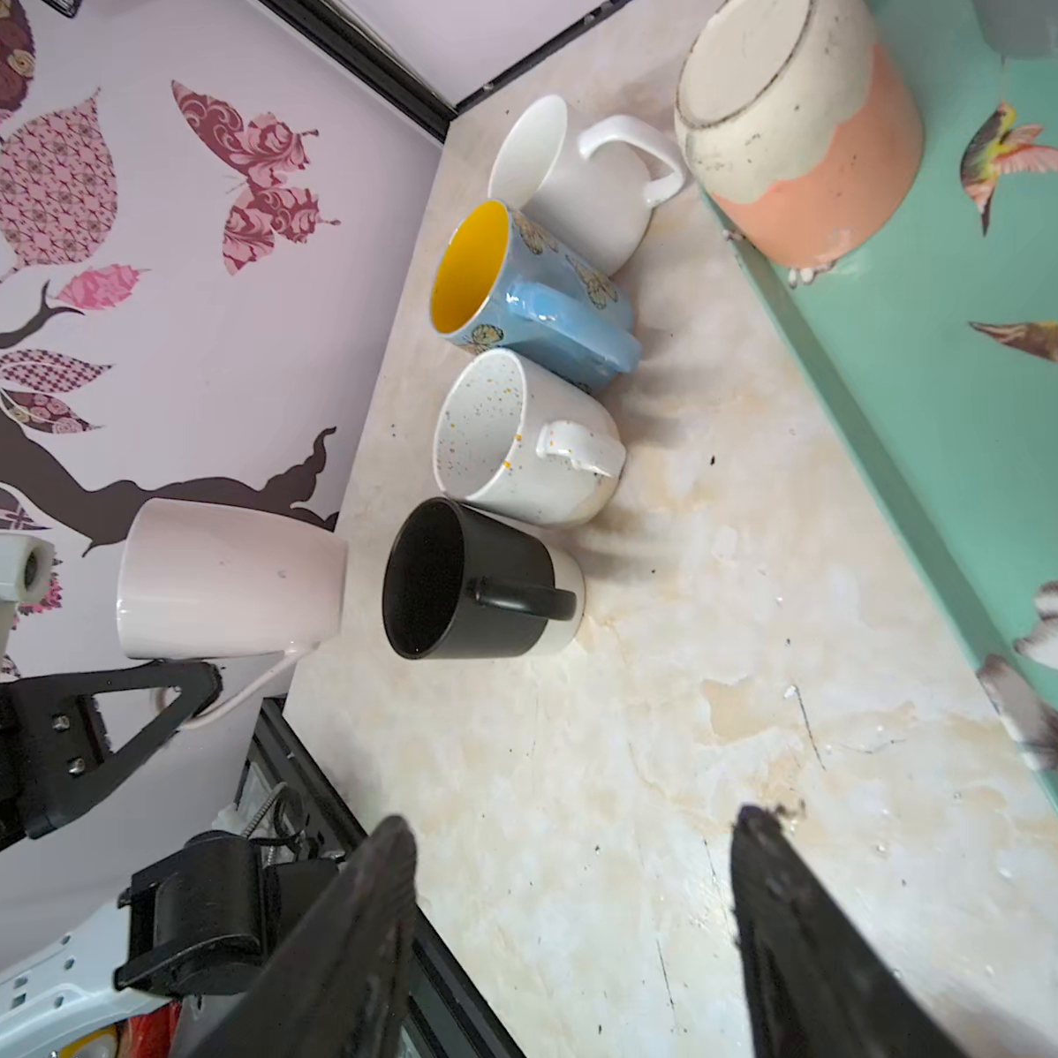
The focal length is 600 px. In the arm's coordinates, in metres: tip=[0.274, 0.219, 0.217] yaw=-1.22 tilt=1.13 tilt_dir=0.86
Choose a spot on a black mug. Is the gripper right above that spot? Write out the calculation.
Black mug: pixel (470, 586)
Spot straight below the gripper: (947, 815)
Gap right in the image ≈ -0.171 m
Gap up in the image ≈ 0.102 m
Image right, in the arm's axes = (cos(yaw), sin(yaw)) = (cos(-1.22), sin(-1.22)) = (0.344, -0.939)
Image up, in the arm's axes = (-sin(yaw), cos(yaw)) = (0.939, 0.344)
Move = gap right × image right + gap up × image up = -0.171 × (0.344, -0.939) + 0.102 × (0.939, 0.344) = (0.037, 0.196) m
Target = tip + move = (0.274, 0.219) + (0.037, 0.196) = (0.311, 0.415) m
Length of the move = √(0.037² + 0.196²) = 0.199 m
Lined up (within 0.02 m)? 0.199 ≥ 0.02, so no
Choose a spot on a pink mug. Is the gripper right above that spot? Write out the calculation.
Pink mug: pixel (231, 578)
Spot straight below the gripper: (947, 815)
Gap right in the image ≈ -0.248 m
Gap up in the image ≈ 0.103 m
Image right, in the arm's axes = (cos(yaw), sin(yaw)) = (cos(-1.22), sin(-1.22)) = (0.344, -0.939)
Image up, in the arm's axes = (-sin(yaw), cos(yaw)) = (0.939, 0.344)
Move = gap right × image right + gap up × image up = -0.248 × (0.344, -0.939) + 0.103 × (0.939, 0.344) = (0.011, 0.268) m
Target = tip + move = (0.274, 0.219) + (0.011, 0.268) = (0.285, 0.487) m
Length of the move = √(0.011² + 0.268²) = 0.268 m
Lined up (within 0.02 m)? 0.268 ≥ 0.02, so no
